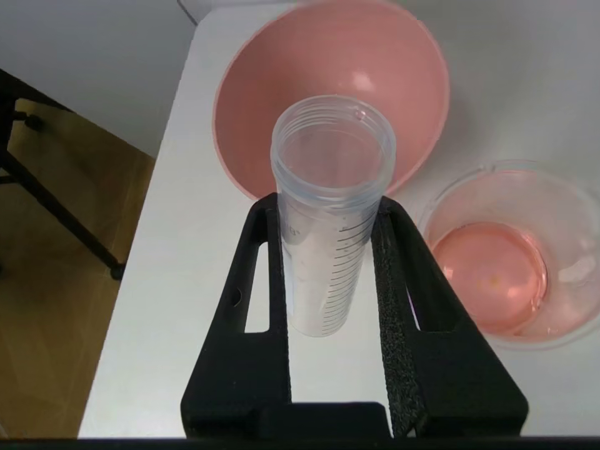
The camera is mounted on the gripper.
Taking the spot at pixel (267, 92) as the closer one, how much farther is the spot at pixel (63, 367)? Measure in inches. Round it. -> roughly 39 inches
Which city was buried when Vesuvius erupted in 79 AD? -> Pompeii was buried by the eruption, along with nearby towns such as Herculaneum.
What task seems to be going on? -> The gripper seems to be moving or pouring from a clear tube over a table.
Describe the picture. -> A black gripper holds a clear tube with markings above a white table, with a pink bowl behind it and a clear container holding something pink to the right.
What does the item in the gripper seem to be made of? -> Clear plastic
